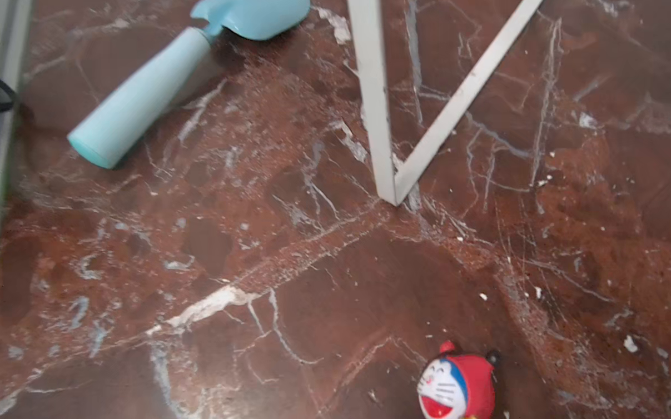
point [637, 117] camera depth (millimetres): 202
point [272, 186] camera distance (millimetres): 229
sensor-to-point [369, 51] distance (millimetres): 131
